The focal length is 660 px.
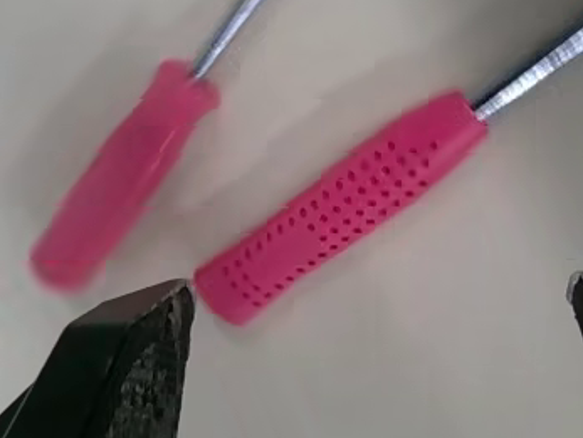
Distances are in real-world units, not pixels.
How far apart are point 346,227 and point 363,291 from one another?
0.024 m

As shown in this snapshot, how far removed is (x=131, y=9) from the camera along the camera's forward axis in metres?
0.188

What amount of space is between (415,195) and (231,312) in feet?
0.233

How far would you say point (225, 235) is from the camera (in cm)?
20.7

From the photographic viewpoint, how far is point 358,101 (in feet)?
0.588

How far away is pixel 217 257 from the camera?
20.8 centimetres

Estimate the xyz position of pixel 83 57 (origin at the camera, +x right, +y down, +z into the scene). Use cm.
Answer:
(-6.1, -4.7, 19.9)

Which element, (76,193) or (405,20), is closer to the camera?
(405,20)

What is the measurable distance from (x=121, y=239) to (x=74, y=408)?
0.496 feet

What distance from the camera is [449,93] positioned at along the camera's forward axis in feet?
0.556

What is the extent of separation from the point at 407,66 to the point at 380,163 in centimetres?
2.6

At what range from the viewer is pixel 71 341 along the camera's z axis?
0.073 meters

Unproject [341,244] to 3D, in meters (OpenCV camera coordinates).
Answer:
(0.015, 0.007, 0.190)

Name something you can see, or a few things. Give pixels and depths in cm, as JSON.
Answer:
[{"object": "hammer handle", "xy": [348, 198], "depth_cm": 18.6}]

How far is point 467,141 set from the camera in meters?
0.168

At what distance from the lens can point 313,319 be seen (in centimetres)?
20.7
